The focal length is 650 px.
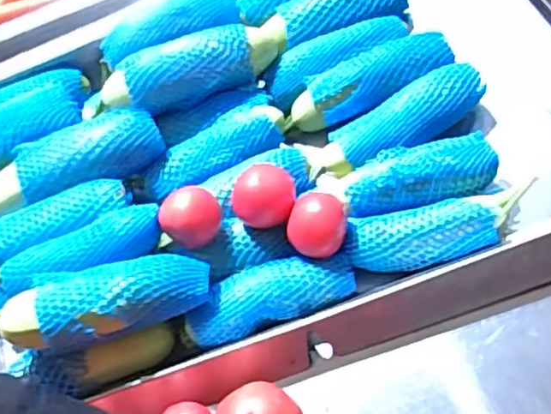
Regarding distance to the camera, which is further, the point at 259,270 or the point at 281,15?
the point at 281,15

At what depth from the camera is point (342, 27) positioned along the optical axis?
0.855 meters

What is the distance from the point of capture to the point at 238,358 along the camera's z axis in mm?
663

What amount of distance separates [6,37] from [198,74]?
1.231ft

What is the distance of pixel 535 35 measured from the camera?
869 mm

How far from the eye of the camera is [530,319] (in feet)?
2.164

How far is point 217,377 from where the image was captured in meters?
0.667

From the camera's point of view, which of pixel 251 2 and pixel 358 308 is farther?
pixel 251 2

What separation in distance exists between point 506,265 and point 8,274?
51.9 cm

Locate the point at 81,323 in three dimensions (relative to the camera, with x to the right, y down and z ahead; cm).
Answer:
(-18.7, 11.3, 62.9)

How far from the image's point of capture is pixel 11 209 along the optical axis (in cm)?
73.8

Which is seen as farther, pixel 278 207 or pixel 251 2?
pixel 251 2

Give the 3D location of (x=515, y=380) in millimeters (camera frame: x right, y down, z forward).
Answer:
(237, 170, 634)

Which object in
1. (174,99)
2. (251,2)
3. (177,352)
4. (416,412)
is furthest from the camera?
(251,2)

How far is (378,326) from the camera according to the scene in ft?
2.195

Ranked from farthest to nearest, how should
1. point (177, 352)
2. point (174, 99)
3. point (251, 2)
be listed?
point (251, 2) → point (174, 99) → point (177, 352)

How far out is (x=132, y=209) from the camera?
0.701 m

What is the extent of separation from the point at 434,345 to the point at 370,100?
0.981 ft

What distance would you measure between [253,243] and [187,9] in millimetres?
314

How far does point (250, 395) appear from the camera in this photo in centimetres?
61.9

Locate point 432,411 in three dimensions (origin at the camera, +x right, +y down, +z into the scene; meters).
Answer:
(0.155, 0.202, 0.636)

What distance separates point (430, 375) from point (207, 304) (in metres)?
0.240
